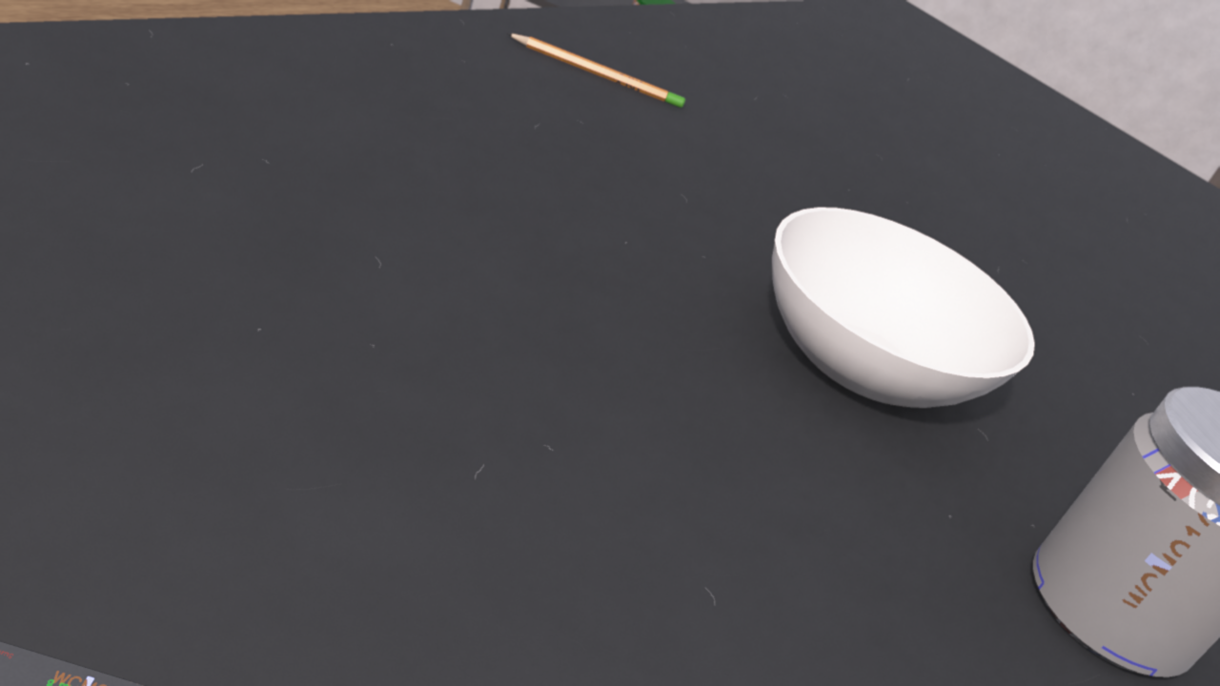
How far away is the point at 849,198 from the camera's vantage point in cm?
84.3

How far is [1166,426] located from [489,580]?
290 millimetres

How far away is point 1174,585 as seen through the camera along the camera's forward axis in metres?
0.492

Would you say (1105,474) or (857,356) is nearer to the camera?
(1105,474)

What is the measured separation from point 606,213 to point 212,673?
0.398m

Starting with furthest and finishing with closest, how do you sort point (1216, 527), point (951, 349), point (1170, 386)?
point (1170, 386), point (951, 349), point (1216, 527)

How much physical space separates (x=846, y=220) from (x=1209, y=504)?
0.907 ft

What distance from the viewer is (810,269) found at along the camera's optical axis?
2.253ft

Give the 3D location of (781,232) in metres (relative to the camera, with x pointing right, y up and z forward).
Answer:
(0.094, 0.060, 0.639)

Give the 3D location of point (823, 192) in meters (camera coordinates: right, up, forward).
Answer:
(0.152, 0.107, 0.836)

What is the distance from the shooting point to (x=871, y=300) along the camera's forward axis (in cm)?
70.1

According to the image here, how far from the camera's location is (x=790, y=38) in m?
1.090

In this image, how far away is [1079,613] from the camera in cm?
52.3

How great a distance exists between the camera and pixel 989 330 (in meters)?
0.669

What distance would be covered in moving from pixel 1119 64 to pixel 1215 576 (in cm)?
276.8

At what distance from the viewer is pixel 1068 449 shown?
66.5 centimetres
